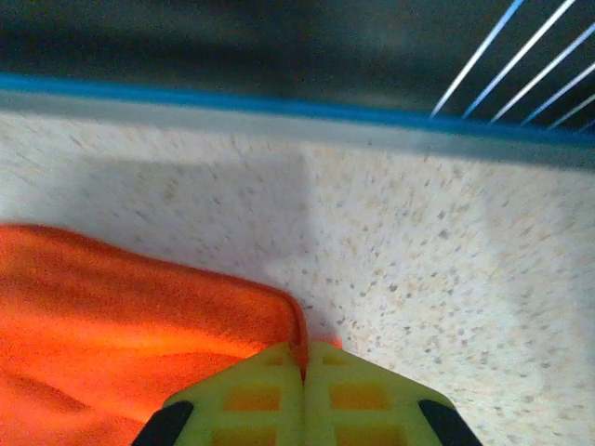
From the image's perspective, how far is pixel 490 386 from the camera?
17.2 cm

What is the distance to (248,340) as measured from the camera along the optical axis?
0.156 meters

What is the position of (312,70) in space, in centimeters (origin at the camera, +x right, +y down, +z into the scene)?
(0.7, -7.8, 18.1)

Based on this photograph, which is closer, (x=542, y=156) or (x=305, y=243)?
(x=305, y=243)

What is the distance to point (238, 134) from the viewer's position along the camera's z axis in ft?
0.631

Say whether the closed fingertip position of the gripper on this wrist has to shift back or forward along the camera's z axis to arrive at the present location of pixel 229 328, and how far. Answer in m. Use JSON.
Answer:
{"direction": "forward", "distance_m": 0.065}

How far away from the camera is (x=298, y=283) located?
0.581ft

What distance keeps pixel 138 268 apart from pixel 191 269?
23 mm

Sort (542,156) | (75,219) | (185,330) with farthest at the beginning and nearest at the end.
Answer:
1. (542,156)
2. (75,219)
3. (185,330)

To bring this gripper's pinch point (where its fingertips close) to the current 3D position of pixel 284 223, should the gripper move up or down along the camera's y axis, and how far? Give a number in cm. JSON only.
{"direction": "up", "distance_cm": 3.6}

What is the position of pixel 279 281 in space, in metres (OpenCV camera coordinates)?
(-0.009, 0.026, 0.177)

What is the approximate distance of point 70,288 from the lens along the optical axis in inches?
6.30

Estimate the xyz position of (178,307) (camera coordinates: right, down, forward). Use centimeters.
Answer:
(-5.4, 3.6, 16.1)

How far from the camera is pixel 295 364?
0.077 metres

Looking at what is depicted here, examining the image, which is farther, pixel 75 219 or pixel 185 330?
pixel 75 219

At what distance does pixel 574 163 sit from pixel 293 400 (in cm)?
22.0

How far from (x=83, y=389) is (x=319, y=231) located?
0.126 m

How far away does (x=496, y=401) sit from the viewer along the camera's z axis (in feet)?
0.561

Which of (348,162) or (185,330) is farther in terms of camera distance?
(348,162)

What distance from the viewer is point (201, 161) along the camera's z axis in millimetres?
188

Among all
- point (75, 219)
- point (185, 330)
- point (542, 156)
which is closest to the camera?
point (185, 330)

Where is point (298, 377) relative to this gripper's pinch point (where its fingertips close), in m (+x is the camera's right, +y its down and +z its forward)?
(-0.001, -0.005, -0.021)

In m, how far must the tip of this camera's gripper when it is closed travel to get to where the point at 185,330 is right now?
0.081

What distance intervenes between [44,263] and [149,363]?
0.220ft

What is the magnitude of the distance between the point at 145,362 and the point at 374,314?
0.349ft

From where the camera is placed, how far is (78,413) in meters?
0.154
